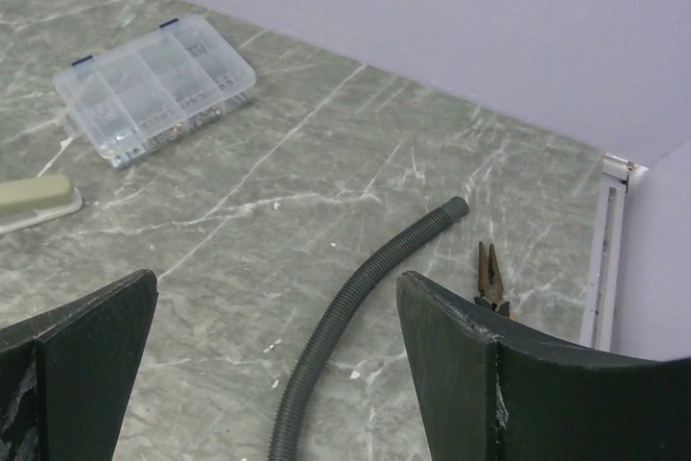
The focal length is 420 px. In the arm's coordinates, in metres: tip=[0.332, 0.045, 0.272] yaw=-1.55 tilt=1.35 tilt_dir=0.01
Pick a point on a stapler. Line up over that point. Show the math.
Stapler: at (5, 206)
Spot straight below the gripper: (273, 382)
Gap right in the picture: about -0.265 m
Gap up in the picture: about 0.154 m
Picture right, in the arm's axes = (cos(yaw), sin(yaw)) = (cos(-1.55), sin(-1.55)) = (0.021, -1.000)
Picture up, in the arm's axes = (-sin(yaw), cos(yaw)) = (1.000, 0.021)
Move = gap right * picture right + gap up * picture up = -0.265 * (0.021, -1.000) + 0.154 * (1.000, 0.021) = (0.148, 0.268) m
New position = tip + move = (0.332, 0.045) + (0.148, 0.268) = (0.480, 0.313) m
Length of the move = sqrt(0.148^2 + 0.268^2) = 0.306 m
Lined up before moving (within 0.02 m)? 0.306 >= 0.02, so no
